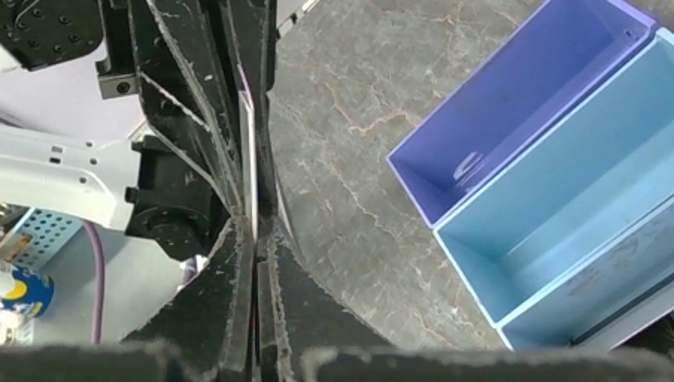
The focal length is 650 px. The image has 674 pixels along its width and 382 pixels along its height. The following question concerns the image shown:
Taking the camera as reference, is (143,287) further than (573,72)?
Yes

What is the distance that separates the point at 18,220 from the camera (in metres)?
0.842

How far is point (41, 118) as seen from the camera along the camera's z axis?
2.641 feet

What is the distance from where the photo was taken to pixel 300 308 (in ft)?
0.301

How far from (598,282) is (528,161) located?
78 millimetres

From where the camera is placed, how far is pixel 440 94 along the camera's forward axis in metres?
0.542

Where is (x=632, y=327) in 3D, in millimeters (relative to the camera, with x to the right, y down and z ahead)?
(145, 67, 341)

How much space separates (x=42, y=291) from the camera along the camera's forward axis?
2.768 feet

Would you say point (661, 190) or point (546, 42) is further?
point (546, 42)

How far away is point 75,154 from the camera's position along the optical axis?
49.4 cm

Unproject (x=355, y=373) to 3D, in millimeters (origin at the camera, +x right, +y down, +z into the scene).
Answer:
(1, 9, 34)

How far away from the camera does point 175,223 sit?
1.695ft

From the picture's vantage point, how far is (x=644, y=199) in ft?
1.318

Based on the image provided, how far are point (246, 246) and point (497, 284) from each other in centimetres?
31.4

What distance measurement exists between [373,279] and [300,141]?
0.183m

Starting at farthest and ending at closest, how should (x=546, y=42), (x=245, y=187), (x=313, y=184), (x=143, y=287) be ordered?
1. (x=143, y=287)
2. (x=313, y=184)
3. (x=546, y=42)
4. (x=245, y=187)

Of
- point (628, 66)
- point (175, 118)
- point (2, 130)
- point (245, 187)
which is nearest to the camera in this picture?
point (245, 187)

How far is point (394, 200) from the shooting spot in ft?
1.746

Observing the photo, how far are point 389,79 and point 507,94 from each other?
0.528 feet

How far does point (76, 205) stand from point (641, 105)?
1.314ft

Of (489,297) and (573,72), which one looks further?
(573,72)

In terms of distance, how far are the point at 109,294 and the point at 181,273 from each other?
0.467 feet

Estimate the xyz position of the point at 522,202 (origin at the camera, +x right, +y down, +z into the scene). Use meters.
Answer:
(0.113, 0.006, 0.413)
